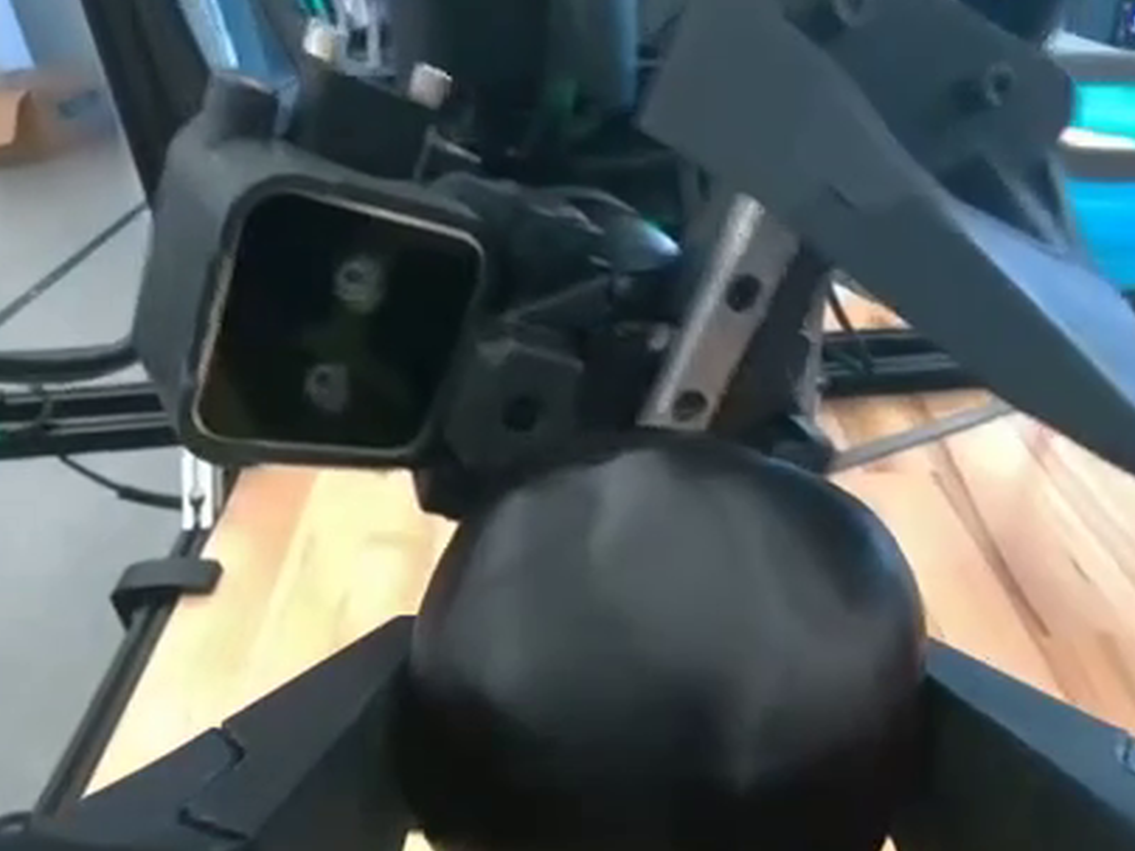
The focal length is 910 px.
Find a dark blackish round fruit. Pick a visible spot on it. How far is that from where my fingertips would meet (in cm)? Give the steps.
Where the fingertips would meet: pixel (662, 651), depth ≈ 10.9 cm
Dark blackish round fruit: pixel (667, 672), depth ≈ 7.6 cm
Ahead = object depth - fingertip depth = 7.6 - 10.9 = -3.3 cm
Right of the fingertips ≈ -0.3 cm
Down from the fingertips ≈ -0.4 cm
Distance = sqrt(ahead^2 + right^2 + down^2) = sqrt((-3.3)^2 + (-0.3)^2 + (-0.4)^2) = 3.3 cm
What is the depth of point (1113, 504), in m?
0.550
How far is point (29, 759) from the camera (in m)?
1.550
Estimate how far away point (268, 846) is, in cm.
6.2
